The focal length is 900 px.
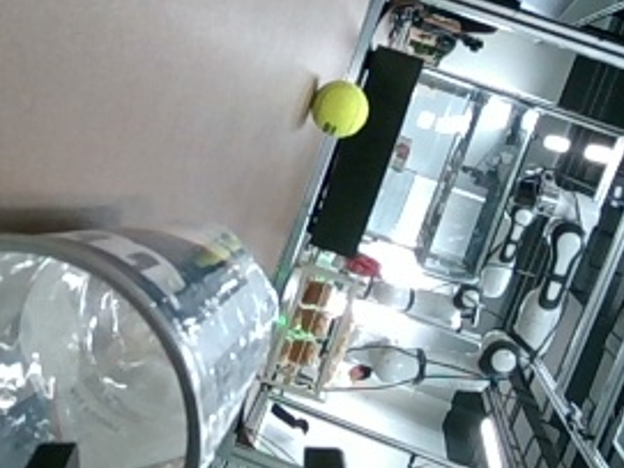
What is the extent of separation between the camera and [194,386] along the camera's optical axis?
0.565 ft

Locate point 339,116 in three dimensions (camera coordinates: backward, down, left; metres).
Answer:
(-1.039, -0.137, -0.031)

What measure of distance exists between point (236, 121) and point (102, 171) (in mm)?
250

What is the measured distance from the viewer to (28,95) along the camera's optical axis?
219mm

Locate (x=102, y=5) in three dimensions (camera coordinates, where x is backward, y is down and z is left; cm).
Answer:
(-24.9, -6.5, 6.0)

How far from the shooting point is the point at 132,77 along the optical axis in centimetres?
30.3

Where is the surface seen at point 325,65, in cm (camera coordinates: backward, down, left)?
(-106.2, -20.1, -1.5)

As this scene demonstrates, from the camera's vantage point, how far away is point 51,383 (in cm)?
26.2

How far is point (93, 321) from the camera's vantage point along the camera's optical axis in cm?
27.5

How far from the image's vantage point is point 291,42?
2.263ft

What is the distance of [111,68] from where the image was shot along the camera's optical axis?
0.276m

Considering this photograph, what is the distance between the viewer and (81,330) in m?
0.272

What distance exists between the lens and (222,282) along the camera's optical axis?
0.244 meters
